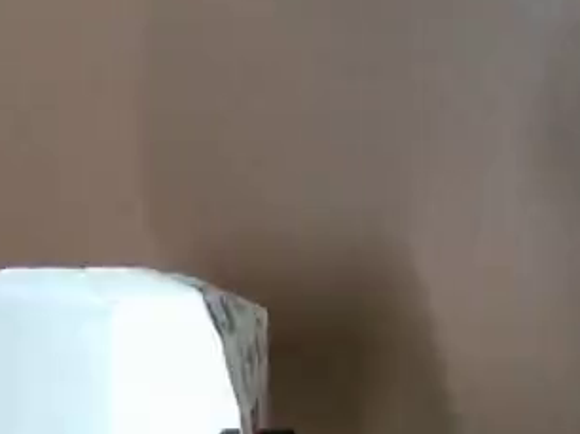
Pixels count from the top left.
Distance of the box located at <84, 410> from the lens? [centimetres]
19.3
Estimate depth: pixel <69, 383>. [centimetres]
19.3
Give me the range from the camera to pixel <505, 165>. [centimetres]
19.2
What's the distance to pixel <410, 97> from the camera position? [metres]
0.202
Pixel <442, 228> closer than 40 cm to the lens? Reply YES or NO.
YES
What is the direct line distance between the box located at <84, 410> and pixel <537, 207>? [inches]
5.1
